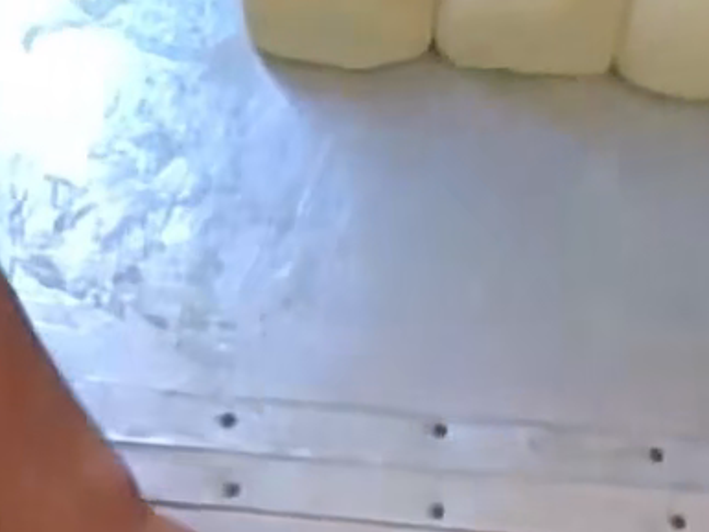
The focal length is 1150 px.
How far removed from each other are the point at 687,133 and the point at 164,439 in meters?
0.29

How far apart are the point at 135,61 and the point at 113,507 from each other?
0.27 meters

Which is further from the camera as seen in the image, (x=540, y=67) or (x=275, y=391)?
(x=540, y=67)

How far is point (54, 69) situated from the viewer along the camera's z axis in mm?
580

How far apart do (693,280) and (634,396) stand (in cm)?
6.5

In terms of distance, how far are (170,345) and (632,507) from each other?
21.2cm

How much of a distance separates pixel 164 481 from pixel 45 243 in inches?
5.17

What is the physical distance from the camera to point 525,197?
570 millimetres

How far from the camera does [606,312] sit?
550 mm

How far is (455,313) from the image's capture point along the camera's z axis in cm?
54.4

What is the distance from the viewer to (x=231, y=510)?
490 millimetres

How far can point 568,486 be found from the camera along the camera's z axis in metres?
0.51

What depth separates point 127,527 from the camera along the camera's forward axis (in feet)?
1.31

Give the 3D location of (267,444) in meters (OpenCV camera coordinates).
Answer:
(-0.039, 0.078, 0.504)

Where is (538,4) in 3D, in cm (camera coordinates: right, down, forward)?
(8.9, -12.9, 57.4)

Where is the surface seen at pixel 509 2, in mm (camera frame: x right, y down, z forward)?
(75, -131, 575)

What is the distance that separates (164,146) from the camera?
1.863ft

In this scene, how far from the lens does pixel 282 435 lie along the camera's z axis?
506 mm

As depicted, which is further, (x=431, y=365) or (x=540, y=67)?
(x=540, y=67)

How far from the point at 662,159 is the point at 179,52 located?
247 mm
